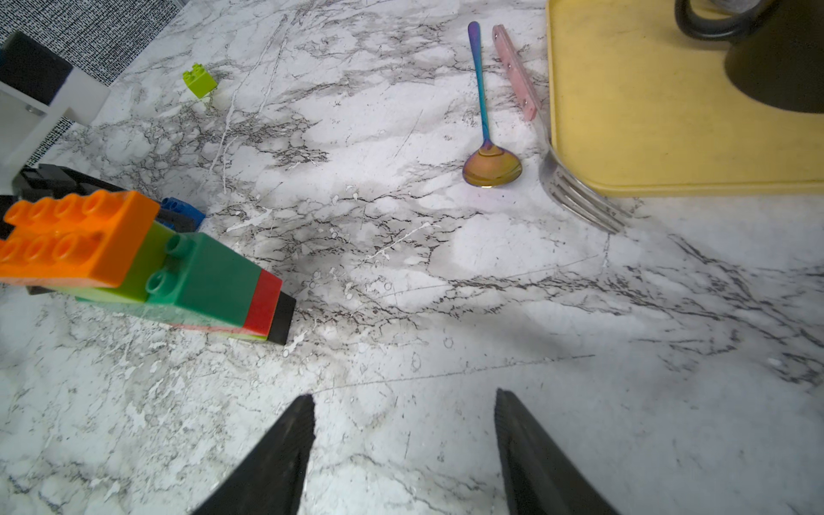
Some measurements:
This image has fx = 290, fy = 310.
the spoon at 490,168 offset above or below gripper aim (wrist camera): Up 5 centimeters
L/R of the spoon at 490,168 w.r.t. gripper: Right
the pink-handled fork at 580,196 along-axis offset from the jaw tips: 11 centimeters
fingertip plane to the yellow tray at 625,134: 15 centimeters
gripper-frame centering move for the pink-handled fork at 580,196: Right 11 centimeters, then up 4 centimeters
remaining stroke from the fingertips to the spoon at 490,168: 14 centimeters
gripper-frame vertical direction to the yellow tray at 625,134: Up
